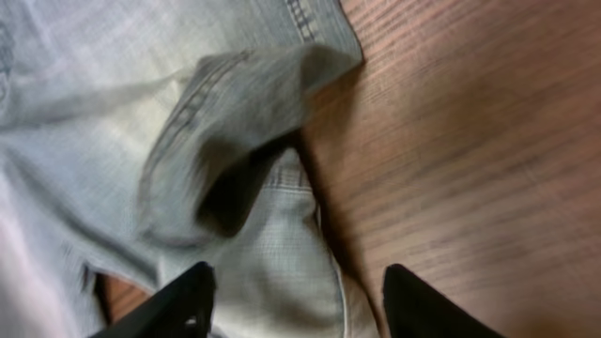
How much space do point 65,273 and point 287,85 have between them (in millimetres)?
299

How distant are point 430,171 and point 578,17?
77 millimetres

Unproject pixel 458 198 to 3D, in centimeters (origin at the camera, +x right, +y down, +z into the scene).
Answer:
(7.7, 1.5, 14.5)

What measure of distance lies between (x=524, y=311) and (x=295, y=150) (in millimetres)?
140

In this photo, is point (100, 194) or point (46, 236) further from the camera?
point (46, 236)

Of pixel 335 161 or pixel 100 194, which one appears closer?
pixel 335 161

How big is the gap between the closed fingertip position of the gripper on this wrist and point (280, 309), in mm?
88

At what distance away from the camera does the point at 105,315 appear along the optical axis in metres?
0.285

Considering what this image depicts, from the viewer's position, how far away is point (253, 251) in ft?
0.549

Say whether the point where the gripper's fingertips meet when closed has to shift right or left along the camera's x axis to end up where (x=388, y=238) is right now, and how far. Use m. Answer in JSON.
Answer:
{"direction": "right", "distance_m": 0.049}

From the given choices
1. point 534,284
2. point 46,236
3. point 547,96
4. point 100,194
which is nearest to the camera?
point 547,96

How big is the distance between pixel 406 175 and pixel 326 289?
7.5 cm

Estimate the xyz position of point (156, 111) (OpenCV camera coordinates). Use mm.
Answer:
(-88, -35, 190)

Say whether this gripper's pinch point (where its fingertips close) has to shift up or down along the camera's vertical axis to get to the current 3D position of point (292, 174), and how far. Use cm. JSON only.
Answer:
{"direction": "up", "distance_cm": 3.1}

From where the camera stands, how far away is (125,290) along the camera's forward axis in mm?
261

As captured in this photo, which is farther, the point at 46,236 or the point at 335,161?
the point at 46,236

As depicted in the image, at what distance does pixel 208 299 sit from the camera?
91mm

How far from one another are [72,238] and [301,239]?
199 mm

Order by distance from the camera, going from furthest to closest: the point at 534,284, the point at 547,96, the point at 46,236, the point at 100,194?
the point at 46,236 → the point at 100,194 → the point at 534,284 → the point at 547,96

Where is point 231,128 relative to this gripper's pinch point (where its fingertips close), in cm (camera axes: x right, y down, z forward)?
(-2.9, -5.2, 3.8)

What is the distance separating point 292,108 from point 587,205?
13.2cm

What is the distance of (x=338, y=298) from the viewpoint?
6.52 inches

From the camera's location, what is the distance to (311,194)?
162 millimetres

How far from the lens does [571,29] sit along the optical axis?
0.370 ft

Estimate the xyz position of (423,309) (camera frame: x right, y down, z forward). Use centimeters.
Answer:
(2.8, 3.1, 6.6)

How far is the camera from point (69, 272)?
0.925 ft

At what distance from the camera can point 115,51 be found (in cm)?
18.7
